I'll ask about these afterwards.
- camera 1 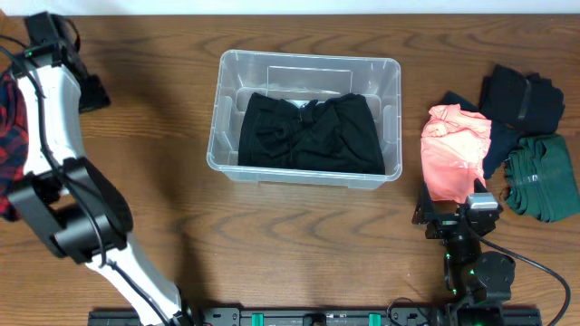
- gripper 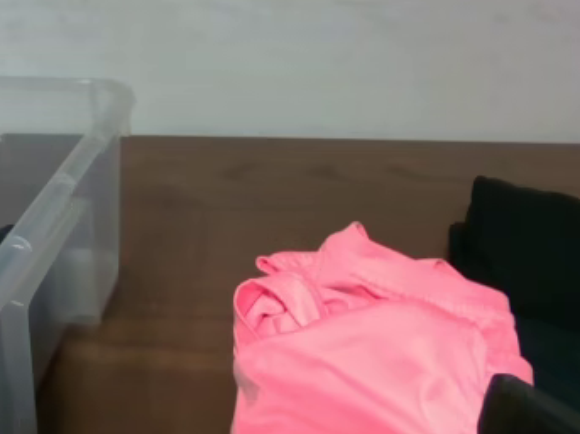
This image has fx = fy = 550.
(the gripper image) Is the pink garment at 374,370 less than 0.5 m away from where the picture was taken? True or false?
True.
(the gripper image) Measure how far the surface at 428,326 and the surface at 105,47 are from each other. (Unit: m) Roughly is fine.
0.45 m.
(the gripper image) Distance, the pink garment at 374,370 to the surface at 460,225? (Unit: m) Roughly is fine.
0.21 m.
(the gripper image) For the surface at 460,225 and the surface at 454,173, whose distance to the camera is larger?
The surface at 454,173.
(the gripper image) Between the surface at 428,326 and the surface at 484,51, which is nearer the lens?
The surface at 428,326.
